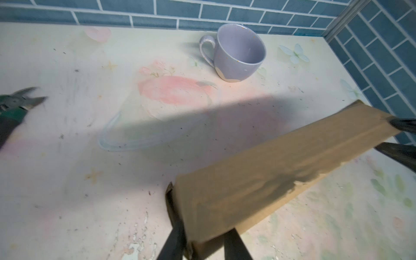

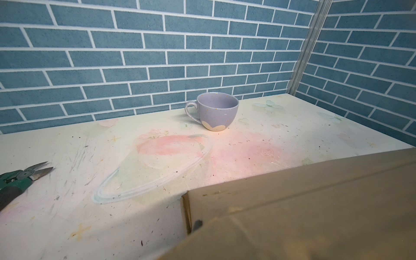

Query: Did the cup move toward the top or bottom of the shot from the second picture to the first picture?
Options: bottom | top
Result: top
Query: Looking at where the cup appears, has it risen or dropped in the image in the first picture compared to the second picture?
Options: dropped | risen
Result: risen
